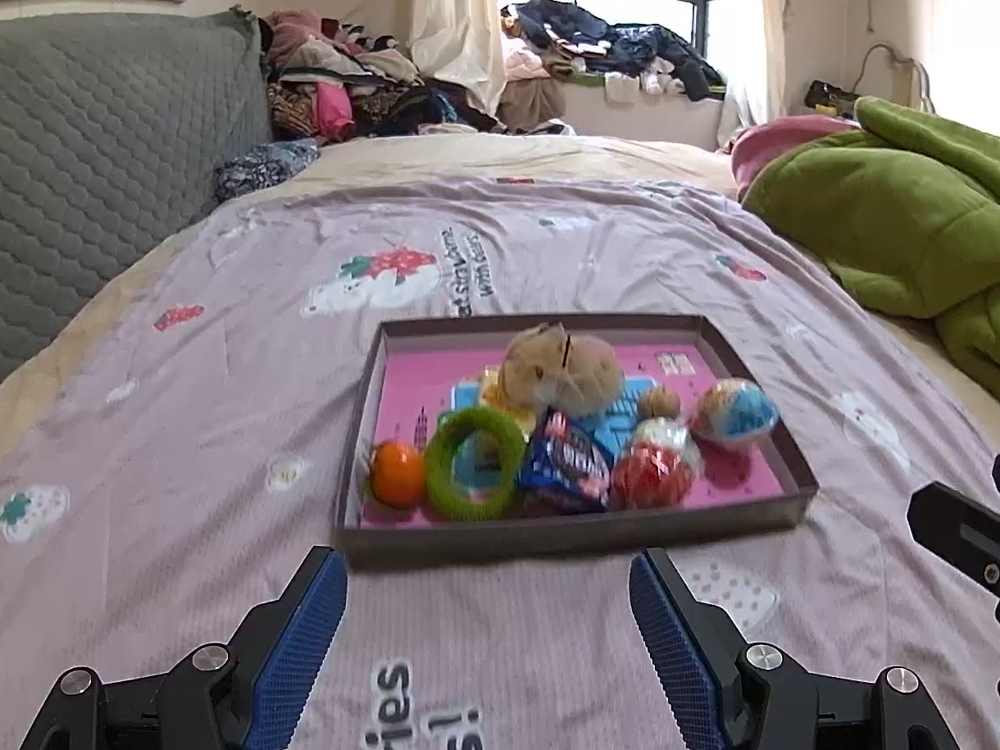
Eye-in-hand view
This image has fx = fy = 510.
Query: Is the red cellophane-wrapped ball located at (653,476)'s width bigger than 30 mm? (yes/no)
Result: yes
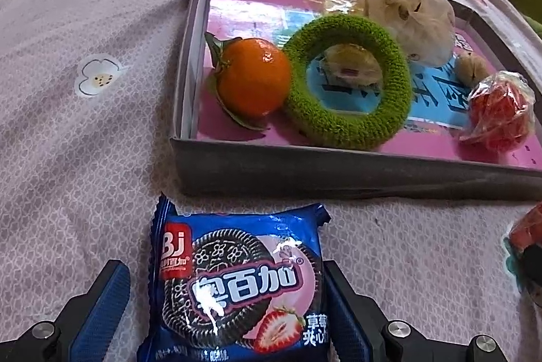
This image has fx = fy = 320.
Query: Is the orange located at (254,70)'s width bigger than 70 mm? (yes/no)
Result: no
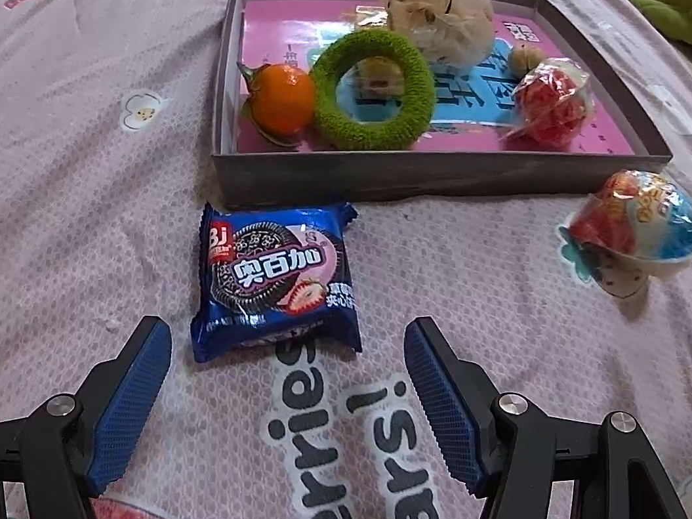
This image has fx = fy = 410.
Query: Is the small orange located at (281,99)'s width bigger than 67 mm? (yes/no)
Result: no
